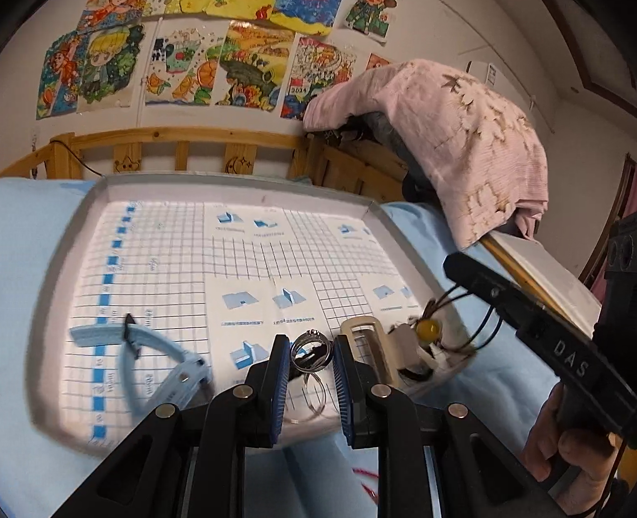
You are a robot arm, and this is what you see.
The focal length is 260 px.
1. Of the two, pixel column 356, row 146 and pixel column 317, row 245, which is closest to the camera?
pixel column 317, row 245
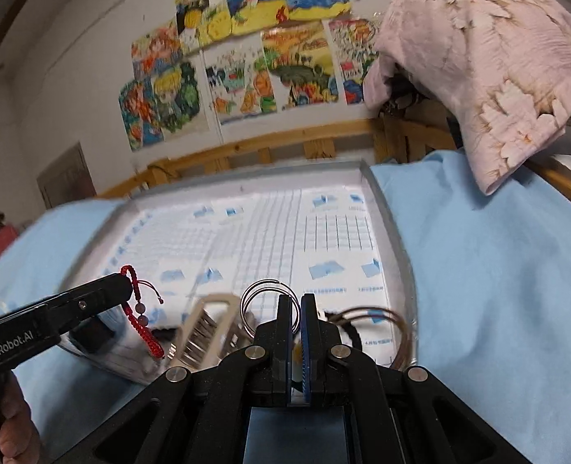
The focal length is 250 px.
2. Of the two, pixel column 106, row 113 and pixel column 271, row 204, which is closest to the camera?
pixel column 271, row 204
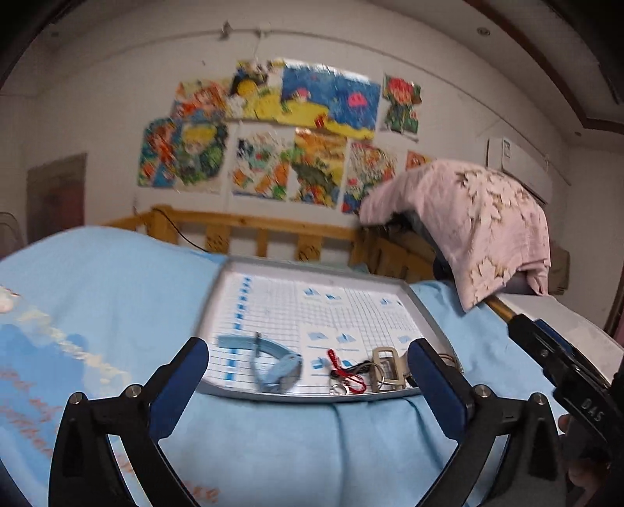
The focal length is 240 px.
3. Of the two, pixel column 270, row 379 and pixel column 374, row 236, which is closest to the camera?
pixel column 270, row 379
